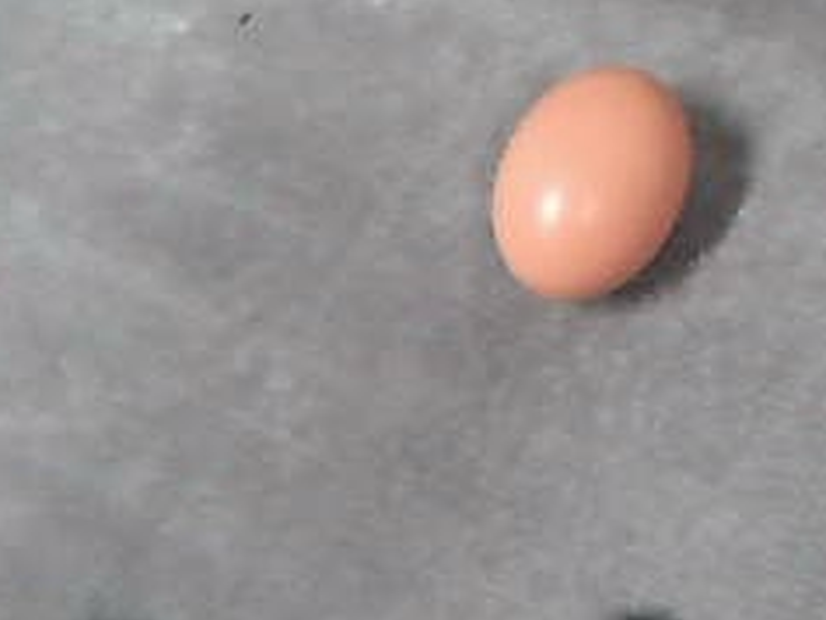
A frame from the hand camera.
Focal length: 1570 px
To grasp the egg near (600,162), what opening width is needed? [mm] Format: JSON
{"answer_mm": 42}
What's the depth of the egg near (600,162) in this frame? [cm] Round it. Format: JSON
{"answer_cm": 35}
